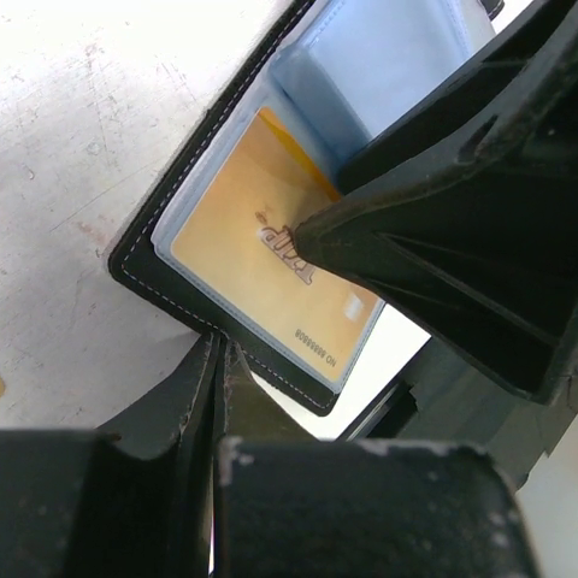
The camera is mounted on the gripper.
A tray lid slides in from the camera's right side. Which is hidden last: the wallet at column 340, row 66 or the gold credit card at column 233, row 241? Answer: the gold credit card
Looking through the camera, which side of the wallet at column 340, row 66 does the gold credit card at column 233, row 241 sit on, left or right? Answer: left
